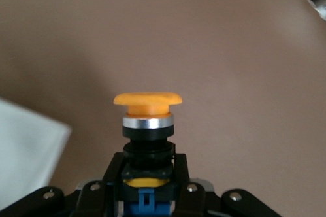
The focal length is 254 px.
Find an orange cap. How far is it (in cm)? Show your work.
Position in the image: (147, 99)
Edges: (147, 92), (147, 116)
Size in the image = 116 - 92 = 24 px
True size ≈ 1.3 cm
Depth = focal length × true size / size in the image = 254 × 1.3 / 24 = 13.8 cm
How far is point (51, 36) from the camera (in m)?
0.417
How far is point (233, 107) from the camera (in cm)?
43.4
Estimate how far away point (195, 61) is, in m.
0.434
